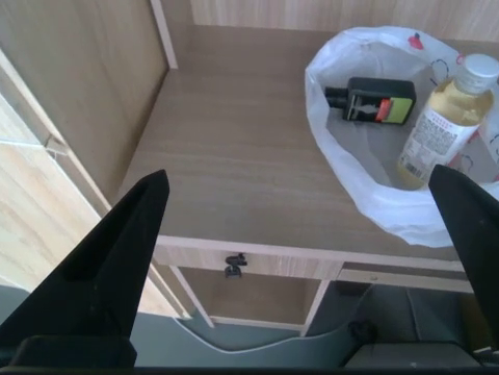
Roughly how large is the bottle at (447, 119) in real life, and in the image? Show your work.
Real size ≈ 17.2 cm
Edge pixels: (401, 177), (495, 60)
Size in pixels = √((495 − 401)² + (177 − 60)²) = 150 px
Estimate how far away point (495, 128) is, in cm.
38.3
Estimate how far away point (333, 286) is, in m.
1.08
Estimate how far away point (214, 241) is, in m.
0.41
